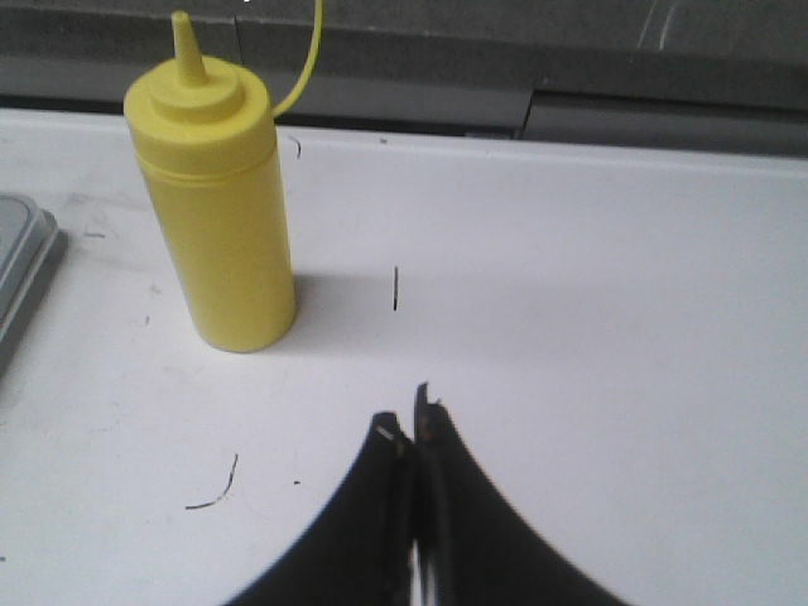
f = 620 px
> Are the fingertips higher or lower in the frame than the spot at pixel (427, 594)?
higher
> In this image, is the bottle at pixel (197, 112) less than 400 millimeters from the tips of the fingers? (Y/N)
Y
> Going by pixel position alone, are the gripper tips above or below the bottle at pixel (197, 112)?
below
